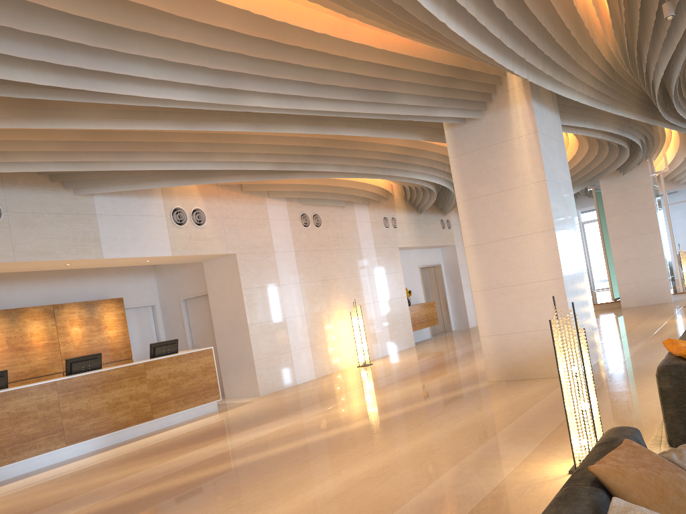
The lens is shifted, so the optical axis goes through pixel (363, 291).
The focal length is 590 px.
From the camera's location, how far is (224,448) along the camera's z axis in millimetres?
6745

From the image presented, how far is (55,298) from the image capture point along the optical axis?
34.4ft

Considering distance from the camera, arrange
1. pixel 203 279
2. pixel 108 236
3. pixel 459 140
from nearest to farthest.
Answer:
pixel 459 140
pixel 108 236
pixel 203 279

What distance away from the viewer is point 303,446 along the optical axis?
6.18 meters

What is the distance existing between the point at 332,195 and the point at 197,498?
29.1 ft

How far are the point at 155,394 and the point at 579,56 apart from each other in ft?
24.3

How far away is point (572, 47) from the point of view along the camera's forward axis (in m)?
6.91

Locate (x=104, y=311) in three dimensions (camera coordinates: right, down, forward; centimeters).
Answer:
(-471, 37, 1079)

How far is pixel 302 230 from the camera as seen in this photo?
1228 centimetres

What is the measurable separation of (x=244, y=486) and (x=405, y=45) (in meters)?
4.74

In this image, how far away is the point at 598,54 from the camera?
25.1 ft

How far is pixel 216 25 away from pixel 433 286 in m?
13.9

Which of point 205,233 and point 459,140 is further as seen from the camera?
point 205,233

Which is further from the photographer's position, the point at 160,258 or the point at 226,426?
the point at 160,258

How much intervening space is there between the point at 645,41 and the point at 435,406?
489 centimetres

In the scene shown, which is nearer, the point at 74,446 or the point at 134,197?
the point at 74,446

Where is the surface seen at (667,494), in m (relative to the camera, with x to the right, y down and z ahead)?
(1.08, 0.72, 2.11)

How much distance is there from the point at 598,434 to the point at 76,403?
664cm

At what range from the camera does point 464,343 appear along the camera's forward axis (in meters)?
14.0

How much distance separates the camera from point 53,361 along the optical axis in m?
9.90

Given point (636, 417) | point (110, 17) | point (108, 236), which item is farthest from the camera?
point (108, 236)

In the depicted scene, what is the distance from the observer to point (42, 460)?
7441 mm

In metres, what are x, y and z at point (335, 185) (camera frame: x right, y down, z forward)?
(-0.59, -2.19, 12.33)
